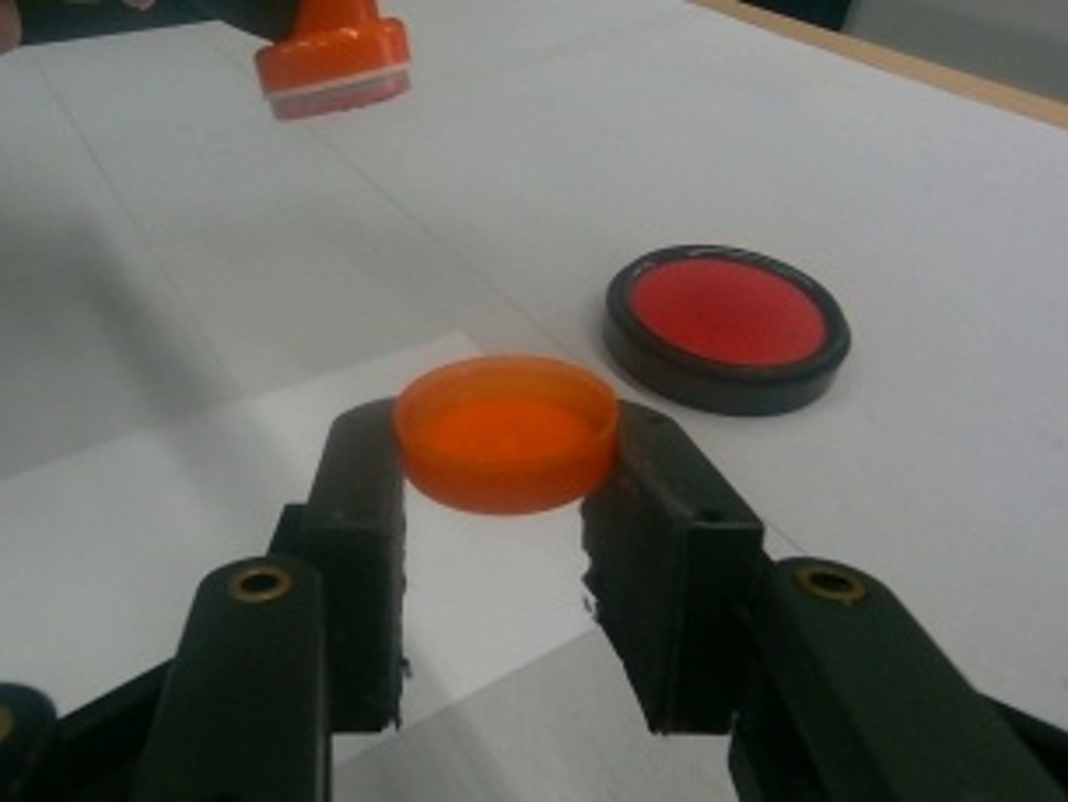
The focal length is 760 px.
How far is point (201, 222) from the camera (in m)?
0.285
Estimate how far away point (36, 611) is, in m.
0.163
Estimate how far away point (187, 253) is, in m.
0.269
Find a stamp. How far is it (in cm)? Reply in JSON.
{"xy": [337, 54], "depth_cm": 11.8}
